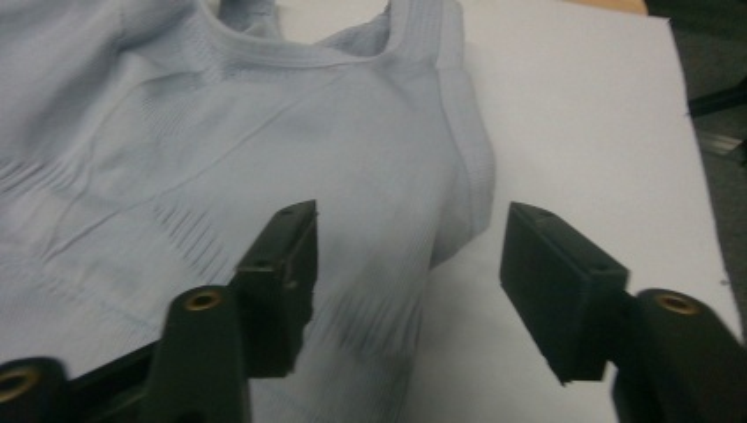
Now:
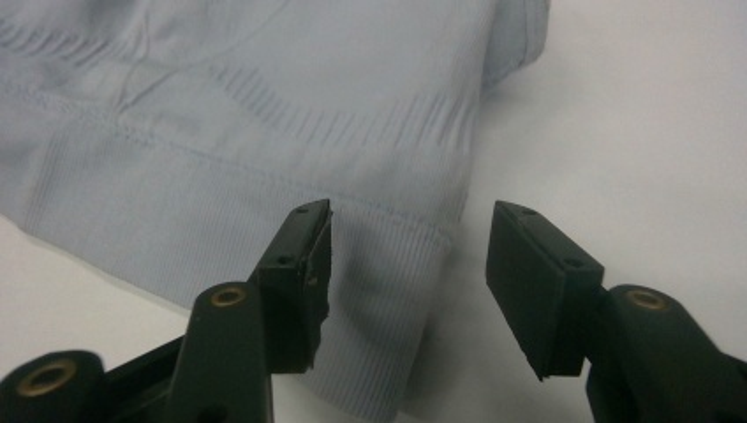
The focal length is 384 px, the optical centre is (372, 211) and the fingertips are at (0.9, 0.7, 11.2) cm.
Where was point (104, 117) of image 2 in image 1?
[29, 264]
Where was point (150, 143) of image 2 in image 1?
[79, 298]
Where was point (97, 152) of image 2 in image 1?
[15, 304]
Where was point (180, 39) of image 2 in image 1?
[126, 172]
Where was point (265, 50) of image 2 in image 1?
[214, 190]
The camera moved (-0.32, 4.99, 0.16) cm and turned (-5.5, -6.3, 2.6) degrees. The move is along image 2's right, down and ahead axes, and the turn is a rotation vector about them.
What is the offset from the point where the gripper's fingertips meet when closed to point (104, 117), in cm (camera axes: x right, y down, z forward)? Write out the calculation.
In image 1: (29, 264)
Lens distortion: small
Corrected for the turn = (29, 264) rotated by (5.5, 6.3, -2.6) degrees = (103, 237)
Shift in y = 237 - 117 = 120 px
Pixels from centre = 237 - 211 = 26 px
Depth = (focal length * move down - pixels from centre * move ahead) / shift = (384 * 4.99 - 26 * 0.16) / 120 = (1916.16 - 4.16) / 120 = 1912 / 120 = 15.9 cm
Right of the camera ≈ -11.2 cm
Down from the camera ≈ -4.0 cm
From the fingertips = (right, down, depth) - fingertips = (-11.2, -4.0, 15.9) - (0.9, 0.7, 11.2) = (-12.1, -4.7, 4.7) cm
Would closing now pinch that exact spot? no
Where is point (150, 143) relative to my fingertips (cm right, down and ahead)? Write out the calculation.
In image 1: (79, 298)
Lens distortion: small
Corrected for the turn = (79, 298) rotated by (5.5, 6.3, -2.6) degrees = (148, 266)
Shift in y = 266 - 143 = 123 px
Pixels from centre = 266 - 211 = 55 px
Depth = (focal length * move down - pixels from centre * move ahead) / shift = (384 * 4.99 - 55 * 0.16) / 123 = (1916.16 - 8.8) / 123 = 1907.36 / 123 = 15.5 cm
Right of the camera = (x - centre x) * depth / focal length = (150 - 372) * 15.5 / 384 = -9.0 cm
Down from the camera = (y - centre y) * depth / focal length = (143 - 211) * 15.5 / 384 = -2.7 cm
From the fingertips = (right, down, depth) - fingertips = (-9.0, -2.7, 15.5) - (0.9, 0.7, 11.2) = (-9.9, -3.4, 4.3) cm
Would closing now pinch that exact spot? no
